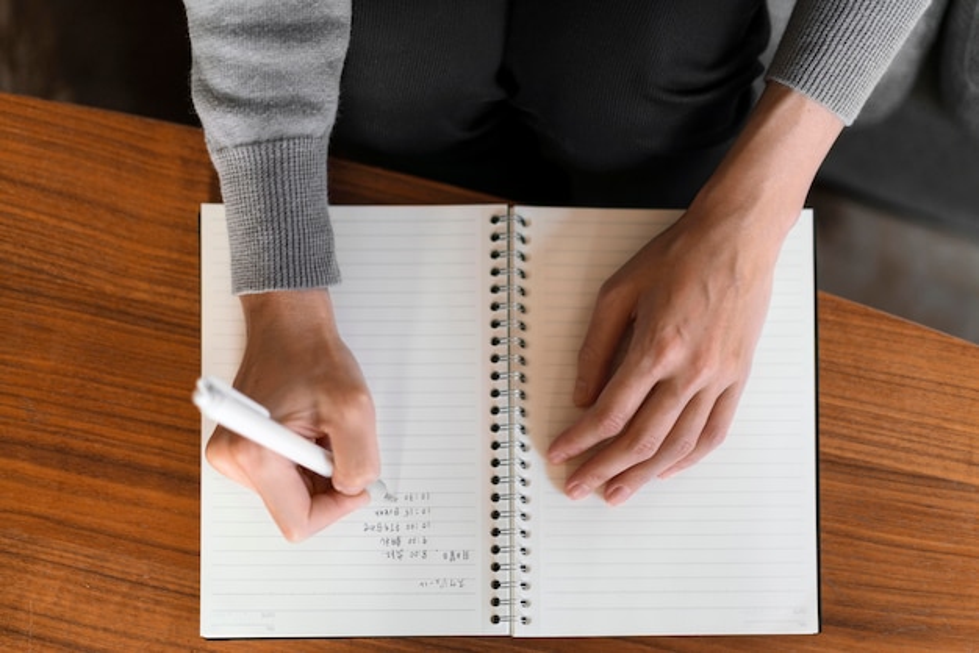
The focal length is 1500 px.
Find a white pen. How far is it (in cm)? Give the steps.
Position in the image: (266, 428)
Opposite edges: (197, 388), (390, 497)
Size in the image = √((390 - 197)² + (497 - 388)²) = 222 px
True size ≈ 9.2 cm
Distance = focal length × true size / size in the image = 1500 × 9.2 / 222 = 62.2 cm
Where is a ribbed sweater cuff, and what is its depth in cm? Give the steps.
Position in the image: (277, 214)
Opposite edges: (268, 142), (288, 288)
Size in the image = √((288 - 268)² + (288 - 142)²) = 147 px
True size ≈ 7.0 cm
Distance = focal length × true size / size in the image = 1500 × 7.0 / 147 = 71.4 cm
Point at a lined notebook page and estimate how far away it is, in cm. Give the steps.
Position in the image: (416, 431)
Opposite edges: (335, 635), (419, 210)
Size in the image = √((419 - 335)² + (635 - 210)²) = 433 px
True size ≈ 22.0 cm
Distance = focal length × true size / size in the image = 1500 × 22.0 / 433 = 76.2 cm
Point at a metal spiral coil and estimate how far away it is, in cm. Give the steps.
Position in the image: (509, 424)
Opposite edges: (509, 214), (509, 620)
Size in the image = 620 - 214 = 406 px
True size ≈ 20.7 cm
Distance = focal length × true size / size in the image = 1500 × 20.7 / 406 = 76.5 cm
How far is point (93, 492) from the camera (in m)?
0.774
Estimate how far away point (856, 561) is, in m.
0.779
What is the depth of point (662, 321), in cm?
72.3
